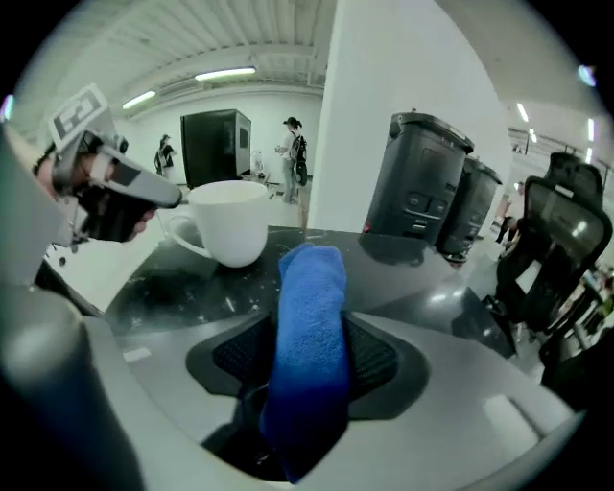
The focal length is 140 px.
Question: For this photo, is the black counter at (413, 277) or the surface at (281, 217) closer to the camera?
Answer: the black counter at (413, 277)

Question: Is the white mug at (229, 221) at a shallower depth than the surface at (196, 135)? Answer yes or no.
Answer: yes

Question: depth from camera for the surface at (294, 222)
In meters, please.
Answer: 2.270 m

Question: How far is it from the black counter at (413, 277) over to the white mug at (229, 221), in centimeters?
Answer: 23.0 cm

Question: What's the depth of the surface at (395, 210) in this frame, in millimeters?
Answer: 769 mm

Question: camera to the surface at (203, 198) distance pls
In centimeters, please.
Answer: 13.6 cm

